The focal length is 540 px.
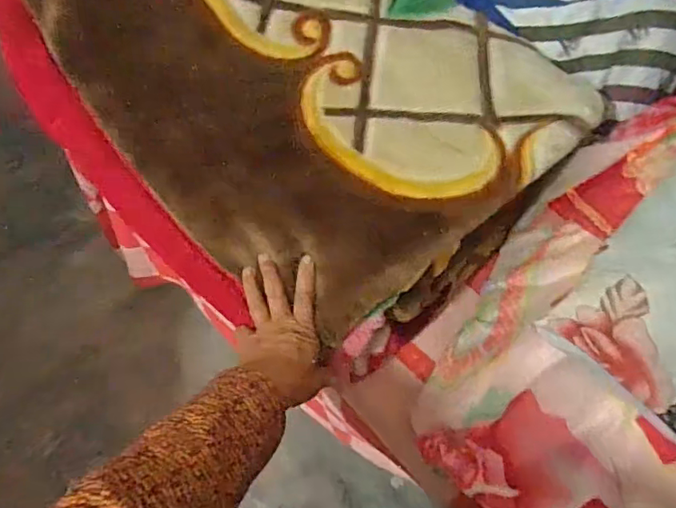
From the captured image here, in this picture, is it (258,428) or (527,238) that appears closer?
(258,428)

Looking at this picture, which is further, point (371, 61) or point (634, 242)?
point (371, 61)

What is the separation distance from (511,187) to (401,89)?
0.17m

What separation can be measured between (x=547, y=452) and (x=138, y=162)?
1.512ft

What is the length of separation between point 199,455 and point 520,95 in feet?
1.60

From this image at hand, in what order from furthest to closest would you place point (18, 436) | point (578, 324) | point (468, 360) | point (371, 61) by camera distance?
point (18, 436) > point (371, 61) > point (468, 360) > point (578, 324)

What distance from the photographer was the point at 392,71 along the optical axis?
0.60 metres

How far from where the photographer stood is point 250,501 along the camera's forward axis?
920 mm

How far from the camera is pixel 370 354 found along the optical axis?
564 millimetres

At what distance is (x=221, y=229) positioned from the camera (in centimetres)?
55.3

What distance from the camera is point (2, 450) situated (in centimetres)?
106.8

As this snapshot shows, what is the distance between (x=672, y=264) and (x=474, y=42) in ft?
1.22

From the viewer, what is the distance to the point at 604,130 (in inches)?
25.21

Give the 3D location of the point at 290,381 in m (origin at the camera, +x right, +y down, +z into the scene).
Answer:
(-0.045, 0.116, 0.506)

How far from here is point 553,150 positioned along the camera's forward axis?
1.861 ft

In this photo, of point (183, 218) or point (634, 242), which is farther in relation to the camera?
point (183, 218)

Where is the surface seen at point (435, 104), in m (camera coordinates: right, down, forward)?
(0.106, -0.164, 0.585)

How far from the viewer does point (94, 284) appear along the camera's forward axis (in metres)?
1.17

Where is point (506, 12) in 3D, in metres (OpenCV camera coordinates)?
(0.214, -0.307, 0.676)

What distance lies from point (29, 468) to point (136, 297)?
38.3 centimetres

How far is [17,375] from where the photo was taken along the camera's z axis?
3.560 feet

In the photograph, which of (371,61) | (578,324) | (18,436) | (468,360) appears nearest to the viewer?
(578,324)

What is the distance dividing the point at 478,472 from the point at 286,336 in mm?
193
